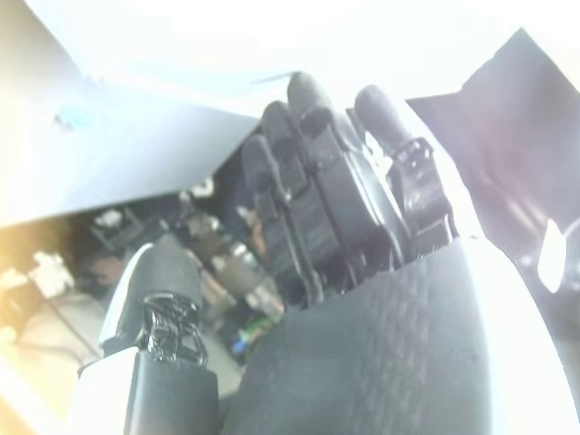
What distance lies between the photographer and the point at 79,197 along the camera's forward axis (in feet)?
1.628

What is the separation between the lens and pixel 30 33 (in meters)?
0.268

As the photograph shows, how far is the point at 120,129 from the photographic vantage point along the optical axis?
442 mm

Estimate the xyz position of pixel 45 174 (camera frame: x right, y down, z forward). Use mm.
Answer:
(-285, -50, 409)

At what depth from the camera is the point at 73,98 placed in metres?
0.351

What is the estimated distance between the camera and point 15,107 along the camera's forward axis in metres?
0.310

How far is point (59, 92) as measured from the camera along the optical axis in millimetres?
332

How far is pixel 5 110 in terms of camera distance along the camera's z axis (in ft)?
1.004

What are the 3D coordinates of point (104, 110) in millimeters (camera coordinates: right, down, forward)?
(-209, -121, 395)

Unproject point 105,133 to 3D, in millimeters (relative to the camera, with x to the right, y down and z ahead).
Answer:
(-226, -102, 428)

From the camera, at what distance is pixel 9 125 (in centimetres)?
32.0

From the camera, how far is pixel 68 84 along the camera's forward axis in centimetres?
33.2

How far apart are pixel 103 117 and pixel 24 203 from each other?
0.145 m
